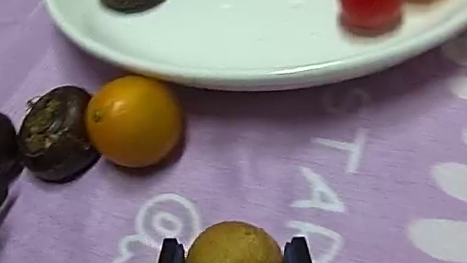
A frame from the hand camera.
To group a napkin with the orange near <133, 115>, which side of the photo, right or left, should it be placed on?
Answer: Left.
To find the orange near <133, 115> in a copy of this photo rotated 180 degrees, should you look on the right or left?
Answer: Right.
